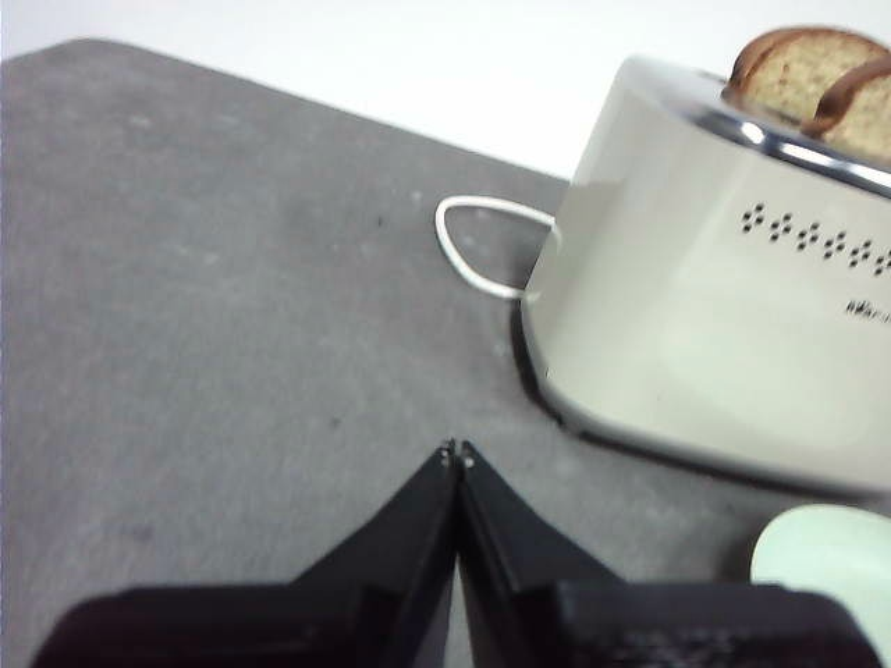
Q1. Are the robot's fingers to the left of the bread near 787,66?
A: Yes
B: No
A1. A

Q2. On screen, must the toaster near 706,302 move down or up to reach the bread near 787,66?
A: down
B: up
A2. B

Q3. In the photo, does the toaster near 706,302 need to be moved right or left to come in line with the stationary gripper?
A: left
B: right
A3. A

